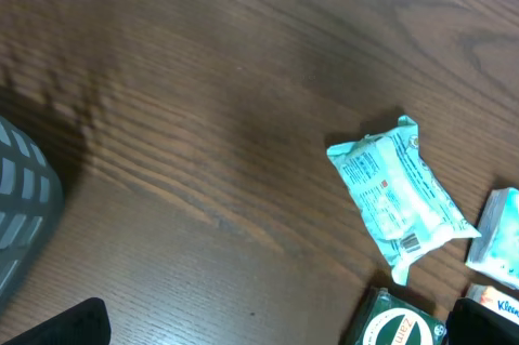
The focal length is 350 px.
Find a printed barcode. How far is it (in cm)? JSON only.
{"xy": [409, 242], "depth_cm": 27.3}
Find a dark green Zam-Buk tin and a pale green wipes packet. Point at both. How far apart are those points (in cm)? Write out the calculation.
Dark green Zam-Buk tin: pixel (394, 336), depth: about 26.9 cm
Pale green wipes packet: pixel (414, 220), depth: about 27.2 cm
Gap in the image plane: about 9.1 cm
Depth gap = 27.2 - 26.9 = 0.3 cm
Distance = sqrt(gap in the image plane^2 + depth gap^2) = sqrt(9.1^2 + 0.3^2) = 9.1 cm
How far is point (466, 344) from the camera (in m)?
0.08
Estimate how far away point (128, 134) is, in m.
0.30
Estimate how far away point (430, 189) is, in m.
0.27
